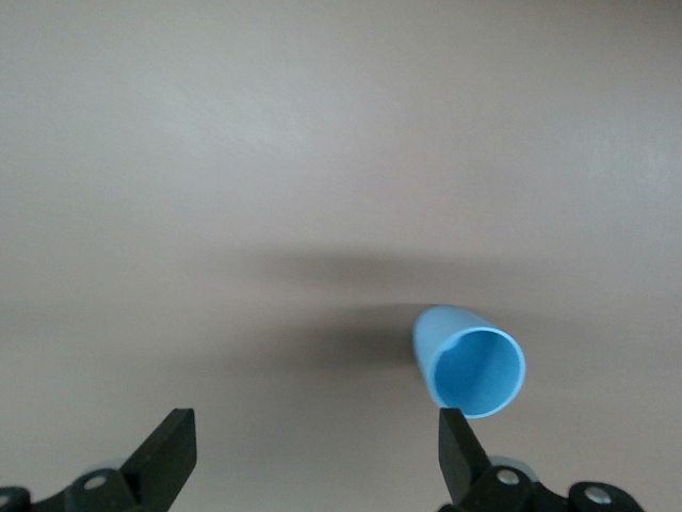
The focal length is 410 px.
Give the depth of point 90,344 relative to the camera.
Estimated at 38 centimeters.
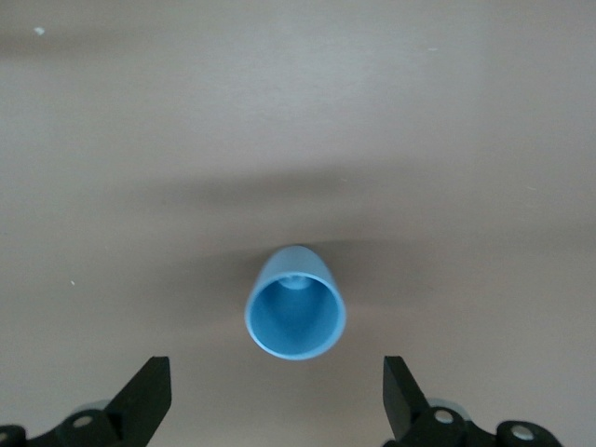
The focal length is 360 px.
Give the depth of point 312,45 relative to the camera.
Estimated at 31 centimeters.
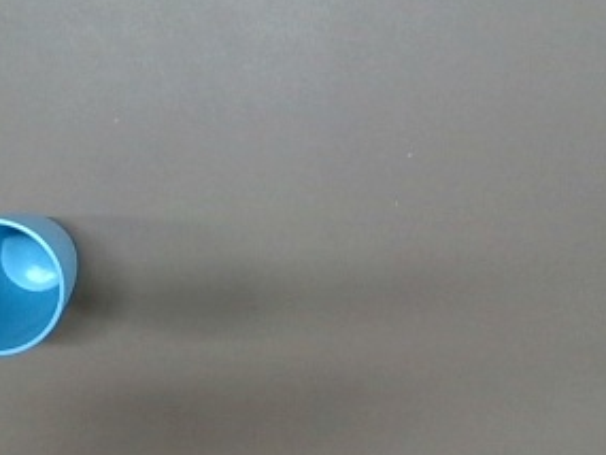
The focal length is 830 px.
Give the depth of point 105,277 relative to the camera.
Estimated at 54 centimeters.
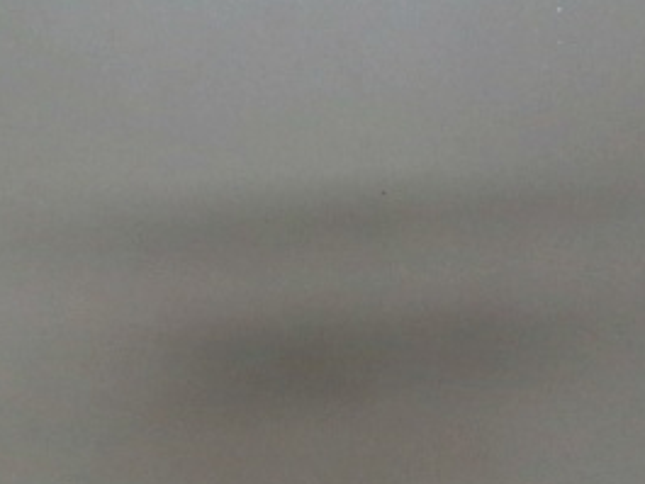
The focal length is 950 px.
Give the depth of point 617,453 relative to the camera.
Estimated at 59 centimeters.
